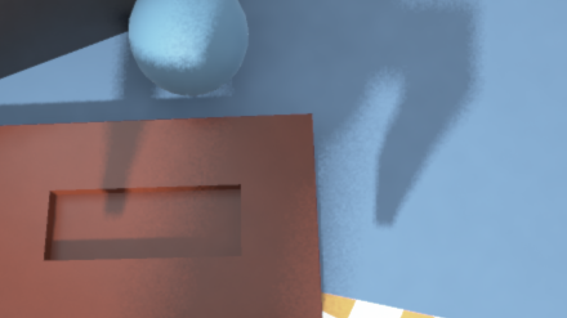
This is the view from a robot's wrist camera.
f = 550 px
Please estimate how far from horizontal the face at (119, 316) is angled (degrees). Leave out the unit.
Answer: 0
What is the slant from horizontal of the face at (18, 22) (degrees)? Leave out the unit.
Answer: 90
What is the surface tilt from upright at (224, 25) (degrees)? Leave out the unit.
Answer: 42
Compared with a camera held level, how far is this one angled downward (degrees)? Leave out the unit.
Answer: 69
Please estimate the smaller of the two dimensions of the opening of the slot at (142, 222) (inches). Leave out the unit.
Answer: 1.2
